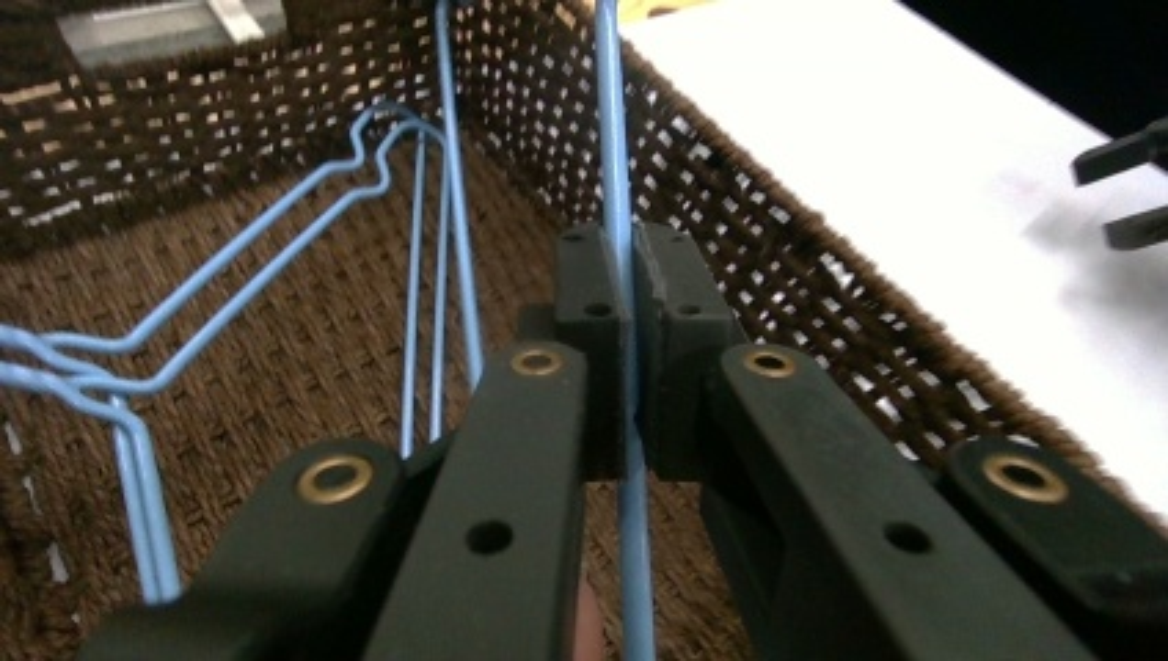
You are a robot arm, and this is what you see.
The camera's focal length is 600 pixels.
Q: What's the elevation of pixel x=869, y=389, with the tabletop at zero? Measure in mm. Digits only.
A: 82
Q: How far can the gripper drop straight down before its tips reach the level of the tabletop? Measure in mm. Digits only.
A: 154
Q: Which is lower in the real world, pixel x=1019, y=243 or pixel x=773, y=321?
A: pixel x=1019, y=243
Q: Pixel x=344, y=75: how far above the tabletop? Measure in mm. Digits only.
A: 38
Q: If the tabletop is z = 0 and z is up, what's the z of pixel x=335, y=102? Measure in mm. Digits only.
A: 24
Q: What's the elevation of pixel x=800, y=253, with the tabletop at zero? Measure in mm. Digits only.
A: 105
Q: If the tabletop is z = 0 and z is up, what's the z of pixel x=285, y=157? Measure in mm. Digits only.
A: 0
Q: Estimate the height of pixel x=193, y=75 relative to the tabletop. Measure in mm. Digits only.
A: 54
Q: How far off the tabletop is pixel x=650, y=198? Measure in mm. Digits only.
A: 72
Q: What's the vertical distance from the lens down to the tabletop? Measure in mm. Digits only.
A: 237
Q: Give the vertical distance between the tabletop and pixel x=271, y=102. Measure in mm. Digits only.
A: 33
